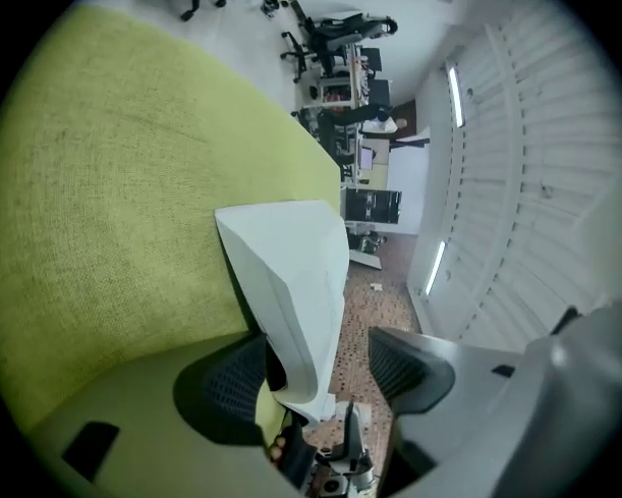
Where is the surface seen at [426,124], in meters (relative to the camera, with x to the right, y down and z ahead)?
(2.952, -3.291, 2.789)

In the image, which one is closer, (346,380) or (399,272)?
(346,380)

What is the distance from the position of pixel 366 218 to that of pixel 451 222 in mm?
6006

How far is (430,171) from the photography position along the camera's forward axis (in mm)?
2881

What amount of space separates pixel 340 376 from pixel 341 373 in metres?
0.058

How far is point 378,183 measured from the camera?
200.52 inches

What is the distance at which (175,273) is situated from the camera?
59mm

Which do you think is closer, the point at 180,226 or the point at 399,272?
the point at 180,226

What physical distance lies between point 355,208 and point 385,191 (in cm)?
185.9

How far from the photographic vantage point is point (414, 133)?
12.010 feet

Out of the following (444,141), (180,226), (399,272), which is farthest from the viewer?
(399,272)

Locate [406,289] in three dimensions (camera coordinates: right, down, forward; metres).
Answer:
(2.687, 1.147, 3.829)

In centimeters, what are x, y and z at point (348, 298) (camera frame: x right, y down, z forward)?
(93.1, 124.4, 366.2)

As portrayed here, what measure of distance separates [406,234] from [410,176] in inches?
129.93

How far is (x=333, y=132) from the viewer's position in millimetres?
1512

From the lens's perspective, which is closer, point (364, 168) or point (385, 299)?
point (364, 168)

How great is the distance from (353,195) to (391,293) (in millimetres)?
6084

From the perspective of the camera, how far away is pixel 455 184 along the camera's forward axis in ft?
7.631

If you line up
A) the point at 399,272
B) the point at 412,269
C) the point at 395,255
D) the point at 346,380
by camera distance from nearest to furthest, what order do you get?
the point at 346,380 → the point at 412,269 → the point at 399,272 → the point at 395,255

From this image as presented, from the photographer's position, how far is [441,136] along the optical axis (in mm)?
2330

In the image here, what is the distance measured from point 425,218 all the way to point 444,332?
104.74 inches

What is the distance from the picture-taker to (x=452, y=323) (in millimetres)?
2079

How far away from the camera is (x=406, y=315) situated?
3.026 meters
